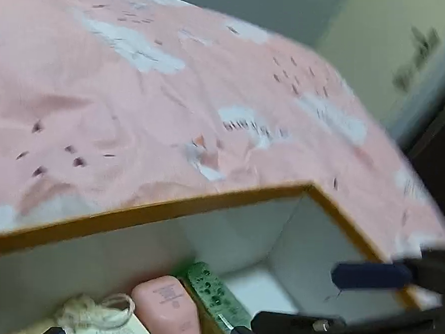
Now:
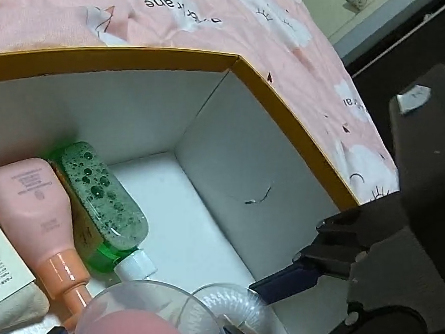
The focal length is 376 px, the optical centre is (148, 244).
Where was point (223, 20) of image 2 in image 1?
[290, 132]
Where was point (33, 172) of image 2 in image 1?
[168, 287]
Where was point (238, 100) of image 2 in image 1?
[314, 218]
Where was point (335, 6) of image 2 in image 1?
[383, 85]
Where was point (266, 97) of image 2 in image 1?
[335, 214]
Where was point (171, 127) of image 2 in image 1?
[264, 244]
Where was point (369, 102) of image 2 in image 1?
[429, 178]
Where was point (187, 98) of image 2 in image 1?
[275, 221]
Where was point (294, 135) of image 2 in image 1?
[358, 242]
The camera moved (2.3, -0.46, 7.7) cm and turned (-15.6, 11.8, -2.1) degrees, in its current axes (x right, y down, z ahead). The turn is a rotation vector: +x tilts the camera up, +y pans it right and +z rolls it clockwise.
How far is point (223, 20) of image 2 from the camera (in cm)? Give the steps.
Match in image 1: (290, 132)
Lens distortion: too large to triangulate
Depth: about 54.9 cm
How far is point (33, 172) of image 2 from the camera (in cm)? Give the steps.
Match in image 1: (168, 287)
Lens distortion: too large to triangulate
Depth: about 20.9 cm
